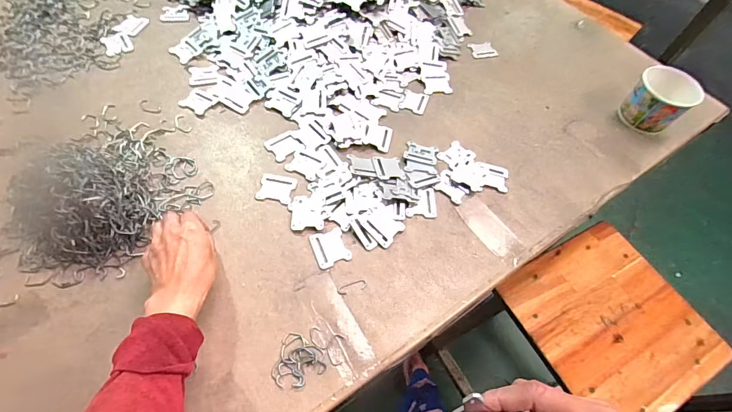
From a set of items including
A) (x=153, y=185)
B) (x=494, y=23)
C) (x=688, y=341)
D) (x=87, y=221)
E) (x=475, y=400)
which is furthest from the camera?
(x=494, y=23)

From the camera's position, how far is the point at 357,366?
411 millimetres

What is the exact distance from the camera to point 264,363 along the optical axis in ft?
1.34

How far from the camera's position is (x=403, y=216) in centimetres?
51.1

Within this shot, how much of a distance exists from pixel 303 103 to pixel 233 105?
11.4 centimetres

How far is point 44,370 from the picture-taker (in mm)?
386

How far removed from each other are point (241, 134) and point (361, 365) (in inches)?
15.05

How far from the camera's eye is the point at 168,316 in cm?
34.0

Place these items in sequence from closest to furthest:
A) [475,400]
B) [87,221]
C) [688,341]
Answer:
[475,400] → [87,221] → [688,341]

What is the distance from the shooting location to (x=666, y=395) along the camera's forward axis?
1.874 feet

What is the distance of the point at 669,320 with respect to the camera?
621mm

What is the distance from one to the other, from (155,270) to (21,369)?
17.6 centimetres

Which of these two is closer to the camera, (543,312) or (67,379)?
(67,379)

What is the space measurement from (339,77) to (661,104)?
1.680 feet

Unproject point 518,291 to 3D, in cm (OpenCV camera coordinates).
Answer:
(26.7, 15.0, 64.3)

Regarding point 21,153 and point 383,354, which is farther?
point 21,153

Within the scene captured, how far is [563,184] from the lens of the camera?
56.4cm

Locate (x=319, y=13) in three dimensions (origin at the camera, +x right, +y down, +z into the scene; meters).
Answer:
(-0.083, -0.342, 0.652)

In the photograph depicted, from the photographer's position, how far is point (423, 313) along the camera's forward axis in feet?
1.47

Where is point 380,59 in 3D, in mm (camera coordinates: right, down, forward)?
(26, -261, 651)

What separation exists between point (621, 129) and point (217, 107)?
67.9 centimetres

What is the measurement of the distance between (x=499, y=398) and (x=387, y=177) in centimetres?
34.1

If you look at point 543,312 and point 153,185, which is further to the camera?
point 543,312
